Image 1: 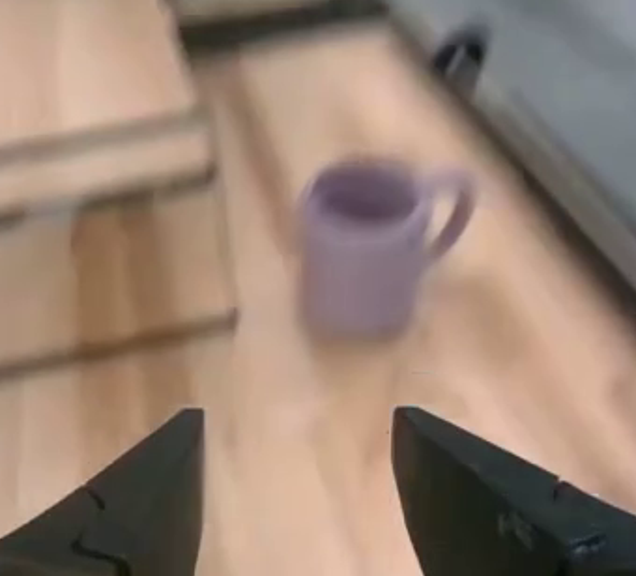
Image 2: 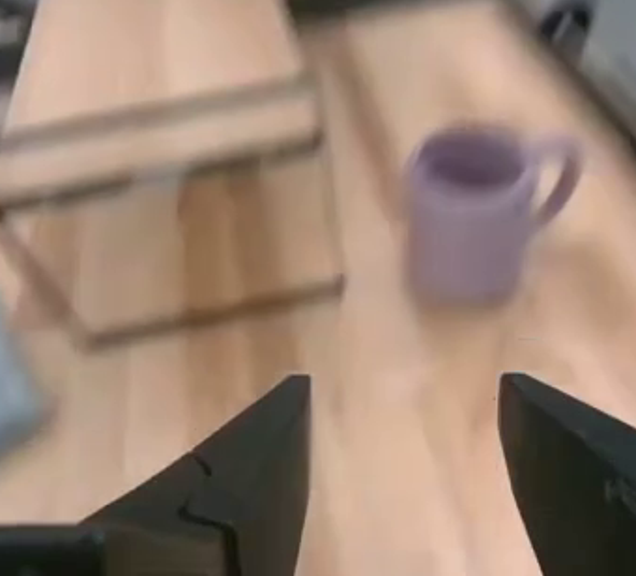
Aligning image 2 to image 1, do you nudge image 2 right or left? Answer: left
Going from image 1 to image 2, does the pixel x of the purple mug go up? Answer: yes
